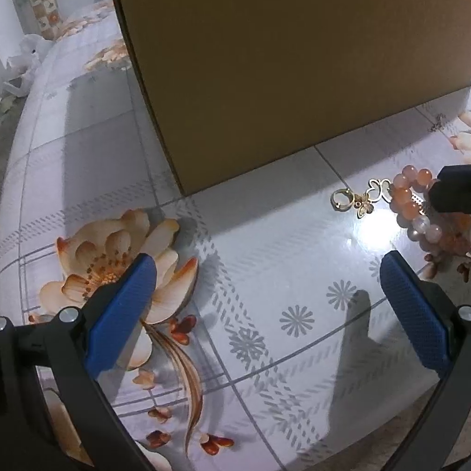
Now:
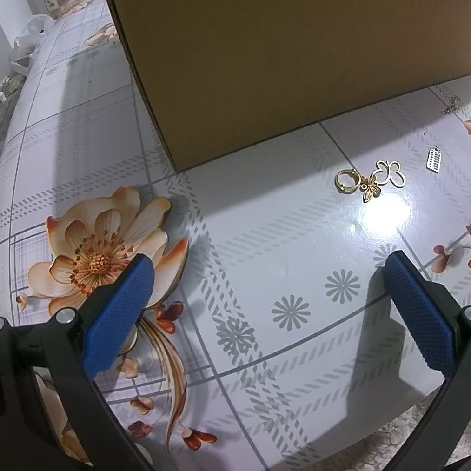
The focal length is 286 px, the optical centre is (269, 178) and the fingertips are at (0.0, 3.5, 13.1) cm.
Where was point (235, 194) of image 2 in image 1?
[240, 215]
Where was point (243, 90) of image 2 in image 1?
[247, 120]
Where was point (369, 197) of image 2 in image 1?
[363, 214]
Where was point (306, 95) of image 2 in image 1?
[303, 122]
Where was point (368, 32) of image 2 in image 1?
[359, 63]
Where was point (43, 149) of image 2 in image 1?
[49, 173]
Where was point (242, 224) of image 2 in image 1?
[248, 242]
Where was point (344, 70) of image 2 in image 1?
[337, 98]
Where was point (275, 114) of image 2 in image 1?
[274, 141]
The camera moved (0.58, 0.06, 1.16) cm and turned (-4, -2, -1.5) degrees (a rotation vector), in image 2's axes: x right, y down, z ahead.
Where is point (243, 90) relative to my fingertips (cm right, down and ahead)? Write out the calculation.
Same point in image 1: (247, 120)
Lens distortion: small
With the camera's turn undone = (247, 120) rotated by (4, 2, 1.5) degrees = (259, 99)
Parallax in x = 259 − 243 = 16 px
Pixels from centre = 259 − 269 = -10 px
Depth = (focal length × move right − pixels from centre × move ahead) / parallax = (286 × 0.58 − (-10) × 1.16) / 16 = (165.88 − (-11.6)) / 16 = 177.48 / 16 = 11.1 cm
Right of the camera = (x − centre x) × depth / focal length = (243 − 269) × 11.1 / 286 = -1.0 cm
Down from the camera = (y − centre y) × depth / focal length = (90 − 178) × 11.1 / 286 = -3.4 cm
Offset = (right, down, depth) − fingertips = (-1.0, -3.4, 11.1) − (0.0, 3.5, 13.1) = (-1.0, -6.9, -2.0) cm
If I closed now, would that point be between the fingertips? no
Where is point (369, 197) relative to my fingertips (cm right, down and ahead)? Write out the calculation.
Same point in image 1: (363, 214)
Lens distortion: small
With the camera's turn undone = (363, 214) rotated by (4, 2, 1.5) degrees = (373, 197)
Parallax in x = 373 − 369 = 4 px, too small to triangulate
Depth by eye ≈ 13.4 cm
Right of the camera ≈ 4.9 cm
Down from the camera ≈ 1.0 cm
Offset = (right, down, depth) − fingertips = (4.9, 1.0, 13.4) − (0.0, 3.5, 13.1) = (4.9, -2.5, 0.3) cm
If I closed now, would that point be between the fingertips? no
